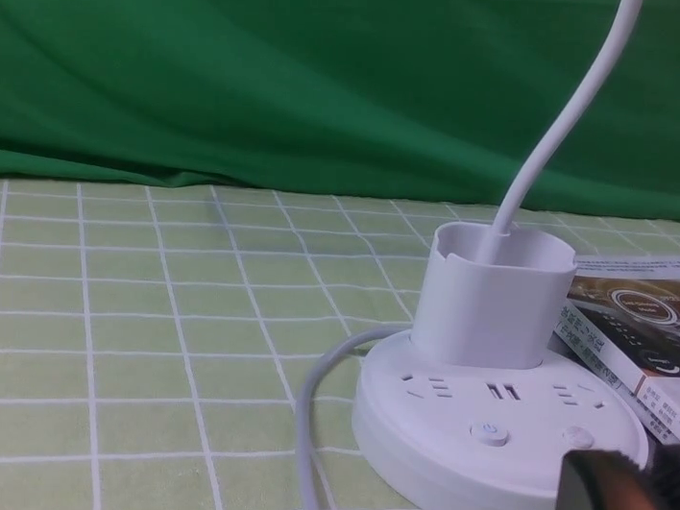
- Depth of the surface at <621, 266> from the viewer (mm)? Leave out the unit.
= 554
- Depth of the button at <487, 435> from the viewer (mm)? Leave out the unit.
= 369
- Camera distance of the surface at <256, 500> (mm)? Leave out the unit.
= 355
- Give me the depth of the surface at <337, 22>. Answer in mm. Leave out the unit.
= 614
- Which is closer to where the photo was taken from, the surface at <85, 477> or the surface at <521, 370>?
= surface at <85, 477>
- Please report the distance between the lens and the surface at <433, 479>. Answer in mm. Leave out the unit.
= 362
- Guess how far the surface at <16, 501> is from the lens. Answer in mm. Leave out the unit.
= 330
